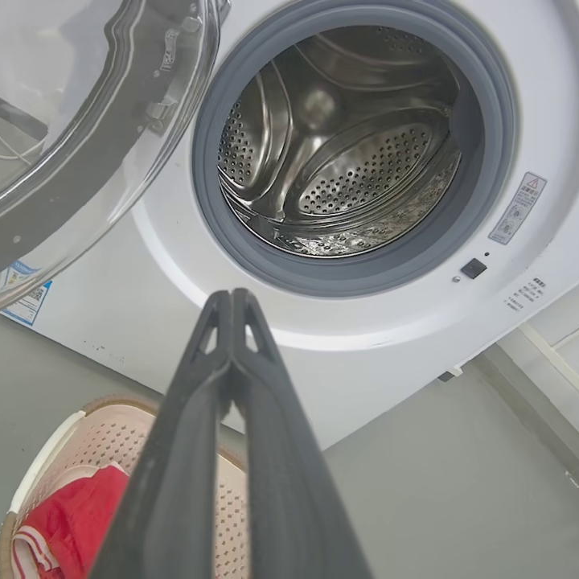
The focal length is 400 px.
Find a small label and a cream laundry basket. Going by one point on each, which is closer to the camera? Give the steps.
Small label: at (532, 183), depth ~ 41.9 cm
Cream laundry basket: at (100, 437), depth ~ 49.7 cm
Comparison: 41.9 < 49.7
Closer to the camera: small label
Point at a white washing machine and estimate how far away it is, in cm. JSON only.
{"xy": [568, 147], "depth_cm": 39.1}
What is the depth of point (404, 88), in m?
0.714
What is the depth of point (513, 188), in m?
0.425
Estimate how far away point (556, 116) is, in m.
0.378
